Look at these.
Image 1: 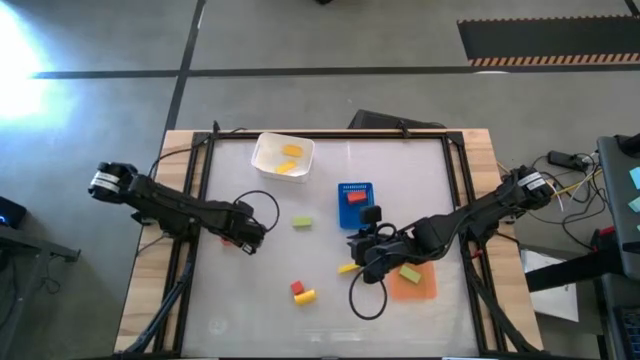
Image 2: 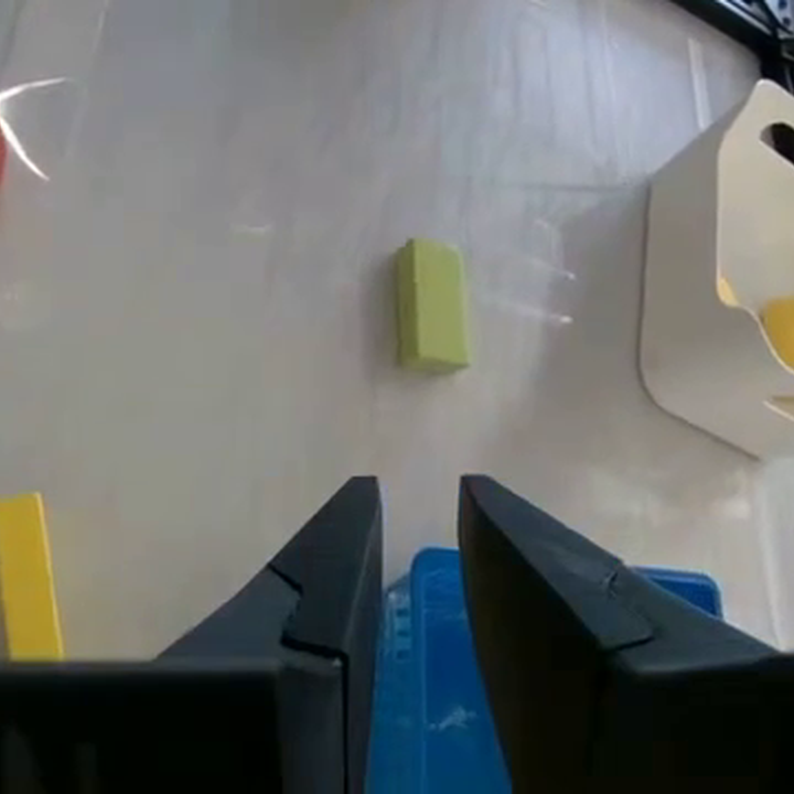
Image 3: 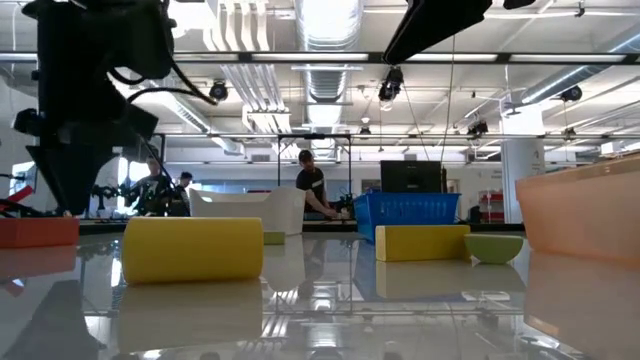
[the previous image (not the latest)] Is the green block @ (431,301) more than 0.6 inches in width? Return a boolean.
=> True
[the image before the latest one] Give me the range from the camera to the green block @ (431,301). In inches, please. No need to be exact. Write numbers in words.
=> Thirteen inches.
